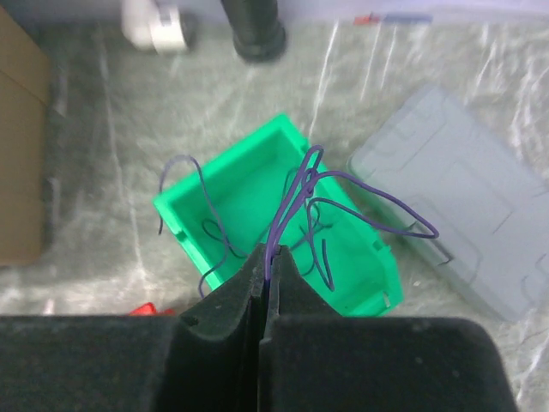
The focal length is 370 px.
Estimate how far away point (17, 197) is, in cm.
29.5
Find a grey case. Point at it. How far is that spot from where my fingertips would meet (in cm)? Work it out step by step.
Where the fingertips would meet: pixel (271, 251), depth: about 14.9 cm
Grey case: pixel (508, 245), depth: about 31.0 cm
Ahead = object depth - fingertip depth = 31.0 - 14.9 = 16.1 cm
Right of the fingertips: about 19.2 cm
Down from the fingertips: about 1.5 cm
Straight-line distance = sqrt(ahead^2 + right^2 + down^2) = sqrt(16.1^2 + 19.2^2 + 1.5^2) = 25.1 cm
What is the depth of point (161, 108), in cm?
36.3
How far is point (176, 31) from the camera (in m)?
0.341
